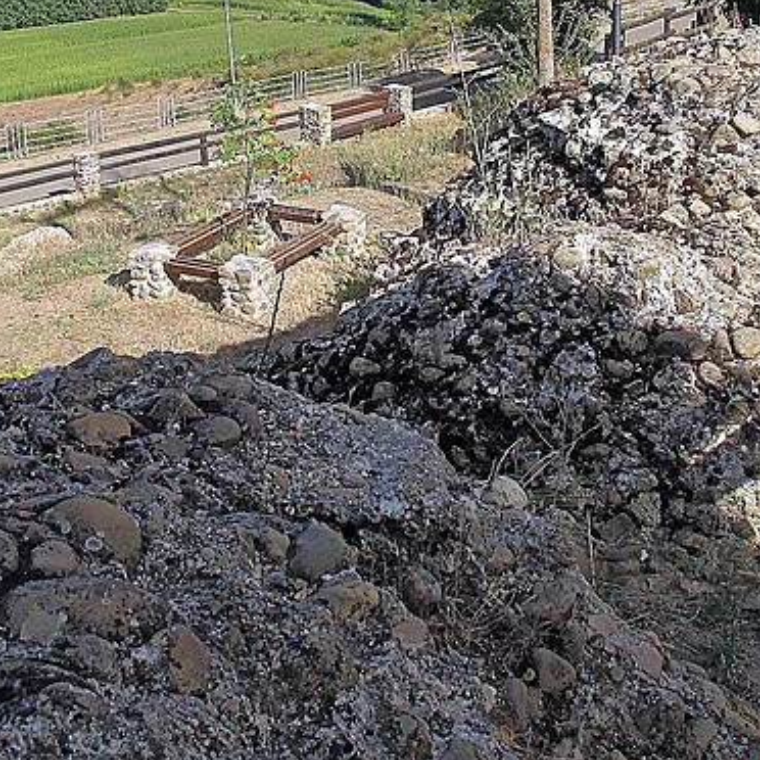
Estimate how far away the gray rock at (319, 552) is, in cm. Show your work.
Opposite edges: (288, 554), (352, 554)
Actual size ≈ 14.9 cm
Apparent size = 352 − 288 = 64 px
Focal length ≈ 1260 px
Distance = focal length × actual size / apparent size = 1260 × 14.9 / 64 = 293.3 cm
